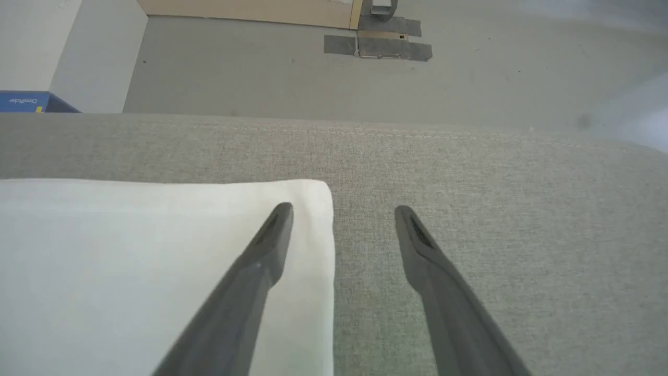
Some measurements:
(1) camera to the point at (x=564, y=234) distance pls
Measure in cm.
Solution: 15 centimetres
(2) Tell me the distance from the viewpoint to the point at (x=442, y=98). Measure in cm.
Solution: 59 centimetres
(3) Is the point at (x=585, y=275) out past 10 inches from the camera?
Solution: no
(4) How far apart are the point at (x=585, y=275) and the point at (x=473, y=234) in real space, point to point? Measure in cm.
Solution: 7 centimetres
